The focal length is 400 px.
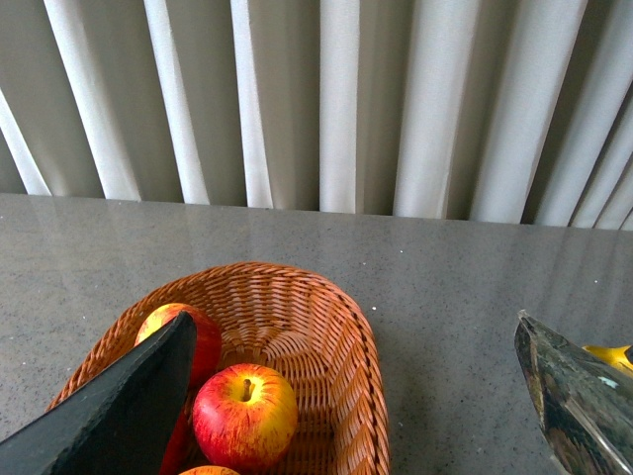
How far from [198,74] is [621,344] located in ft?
2.121

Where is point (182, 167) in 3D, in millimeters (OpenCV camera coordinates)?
(-226, -129, 671)

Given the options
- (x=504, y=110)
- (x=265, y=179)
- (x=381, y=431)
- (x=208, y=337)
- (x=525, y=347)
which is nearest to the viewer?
(x=525, y=347)

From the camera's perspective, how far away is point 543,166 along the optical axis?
0.626m

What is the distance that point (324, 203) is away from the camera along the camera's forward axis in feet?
2.256

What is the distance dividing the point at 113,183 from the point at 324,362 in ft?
1.795

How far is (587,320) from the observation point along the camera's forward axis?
46.0 centimetres

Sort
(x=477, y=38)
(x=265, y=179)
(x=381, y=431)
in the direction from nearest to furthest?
(x=381, y=431) → (x=477, y=38) → (x=265, y=179)

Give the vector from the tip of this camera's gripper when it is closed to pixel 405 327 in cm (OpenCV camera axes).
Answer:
(9.3, 7.3, 34.6)

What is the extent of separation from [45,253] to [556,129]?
0.789m

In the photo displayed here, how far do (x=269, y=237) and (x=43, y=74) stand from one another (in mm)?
449

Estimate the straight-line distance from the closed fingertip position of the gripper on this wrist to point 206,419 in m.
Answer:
0.199

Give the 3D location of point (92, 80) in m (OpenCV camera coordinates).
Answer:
(-0.336, -0.246, 0.590)

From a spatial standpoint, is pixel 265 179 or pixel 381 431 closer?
pixel 381 431

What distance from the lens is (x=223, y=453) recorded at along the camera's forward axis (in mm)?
250

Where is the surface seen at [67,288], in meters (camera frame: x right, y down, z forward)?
(-0.325, 0.059, 0.514)

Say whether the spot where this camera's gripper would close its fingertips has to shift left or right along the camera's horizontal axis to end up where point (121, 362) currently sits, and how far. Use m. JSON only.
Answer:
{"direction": "left", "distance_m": 0.048}

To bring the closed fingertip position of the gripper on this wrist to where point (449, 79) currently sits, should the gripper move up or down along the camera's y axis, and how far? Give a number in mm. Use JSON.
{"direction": "up", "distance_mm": 249}

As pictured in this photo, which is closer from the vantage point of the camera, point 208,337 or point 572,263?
point 208,337

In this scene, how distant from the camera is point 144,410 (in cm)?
7.6

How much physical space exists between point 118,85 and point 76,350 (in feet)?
1.364

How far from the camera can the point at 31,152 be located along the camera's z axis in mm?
674

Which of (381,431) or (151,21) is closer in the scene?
(381,431)

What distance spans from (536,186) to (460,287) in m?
0.268

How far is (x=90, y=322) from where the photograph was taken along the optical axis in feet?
1.501

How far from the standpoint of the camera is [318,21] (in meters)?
0.569

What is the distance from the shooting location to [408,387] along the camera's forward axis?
1.238ft
